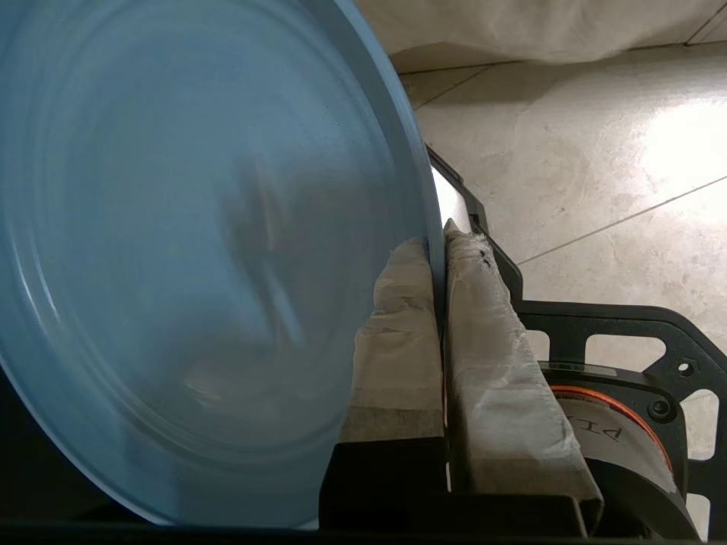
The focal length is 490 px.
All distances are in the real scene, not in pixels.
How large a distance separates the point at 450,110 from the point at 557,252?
1.118 feet

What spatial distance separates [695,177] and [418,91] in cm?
51.8

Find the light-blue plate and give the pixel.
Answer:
(167, 250)

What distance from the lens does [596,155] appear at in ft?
2.765

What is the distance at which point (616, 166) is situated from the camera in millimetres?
833

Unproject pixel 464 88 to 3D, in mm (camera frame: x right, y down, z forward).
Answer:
(193, -350, 912)

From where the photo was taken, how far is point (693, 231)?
80.2cm

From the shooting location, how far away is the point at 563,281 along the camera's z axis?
904 millimetres

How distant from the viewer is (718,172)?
772mm

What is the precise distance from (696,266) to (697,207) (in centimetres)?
10.3

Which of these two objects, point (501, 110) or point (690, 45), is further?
point (501, 110)

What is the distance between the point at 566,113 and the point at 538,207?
173mm

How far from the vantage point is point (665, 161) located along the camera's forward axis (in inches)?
31.52

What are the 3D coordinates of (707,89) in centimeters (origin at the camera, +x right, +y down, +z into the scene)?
(56.7, -30.2, 75.5)

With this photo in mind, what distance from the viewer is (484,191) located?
0.926 m

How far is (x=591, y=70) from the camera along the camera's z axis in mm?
820
